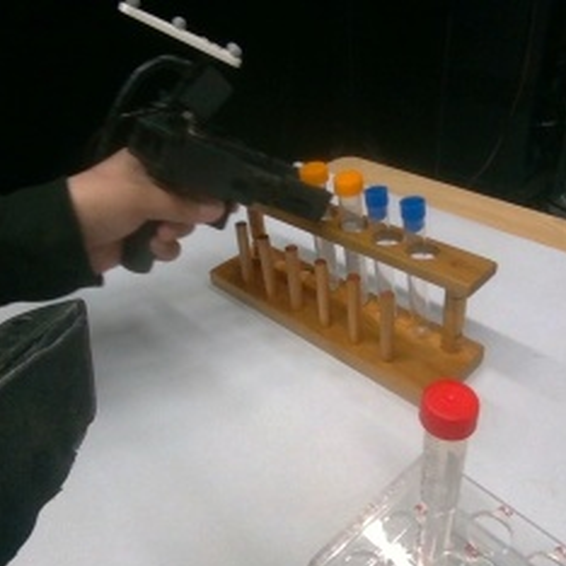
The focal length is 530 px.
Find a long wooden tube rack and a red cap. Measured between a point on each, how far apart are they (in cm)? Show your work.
Long wooden tube rack: pixel (402, 349), depth ~ 37.9 cm
Red cap: pixel (451, 405), depth ~ 18.9 cm
Difference across the image ~ 2.2 cm
Depth difference = 37.9 - 18.9 = 19.0 cm
Total distance = sqrt(difference across the image**2 + depth difference**2) = sqrt(2.2**2 + 19.0**2) = 19.1 cm
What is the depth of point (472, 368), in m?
0.373
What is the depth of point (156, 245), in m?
0.377
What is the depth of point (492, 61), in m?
1.493
